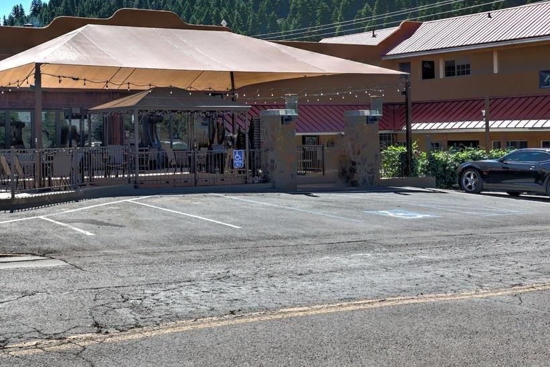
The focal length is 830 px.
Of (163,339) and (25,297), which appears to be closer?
(163,339)

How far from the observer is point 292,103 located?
25.5 m

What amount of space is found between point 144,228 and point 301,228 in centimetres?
289

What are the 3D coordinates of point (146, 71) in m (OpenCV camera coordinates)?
(-3.86, -3.37, 24.73)

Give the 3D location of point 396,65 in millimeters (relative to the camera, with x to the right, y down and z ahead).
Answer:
(6639, -6659, 47953)

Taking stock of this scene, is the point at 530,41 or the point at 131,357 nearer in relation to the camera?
the point at 131,357

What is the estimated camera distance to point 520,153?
24601 mm

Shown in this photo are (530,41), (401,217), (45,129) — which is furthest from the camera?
(530,41)

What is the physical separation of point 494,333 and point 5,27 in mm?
31558

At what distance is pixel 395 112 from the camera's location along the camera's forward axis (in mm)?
48222

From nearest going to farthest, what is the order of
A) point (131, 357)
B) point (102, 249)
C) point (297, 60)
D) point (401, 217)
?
point (131, 357) → point (102, 249) → point (401, 217) → point (297, 60)

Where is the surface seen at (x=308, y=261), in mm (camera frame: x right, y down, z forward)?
(418, 1036, 11589)

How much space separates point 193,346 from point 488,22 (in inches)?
1644

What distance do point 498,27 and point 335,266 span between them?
3611 cm

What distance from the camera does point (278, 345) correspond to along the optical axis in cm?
680

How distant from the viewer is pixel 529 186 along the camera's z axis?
24047 millimetres

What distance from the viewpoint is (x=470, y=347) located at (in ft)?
23.1

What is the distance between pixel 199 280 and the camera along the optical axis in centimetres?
985

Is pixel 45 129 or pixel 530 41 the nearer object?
pixel 45 129

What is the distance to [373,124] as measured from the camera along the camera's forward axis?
26178 mm

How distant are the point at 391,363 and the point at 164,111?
73.0 feet

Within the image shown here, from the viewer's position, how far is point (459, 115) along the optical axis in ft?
148

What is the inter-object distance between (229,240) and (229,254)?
65.9 inches
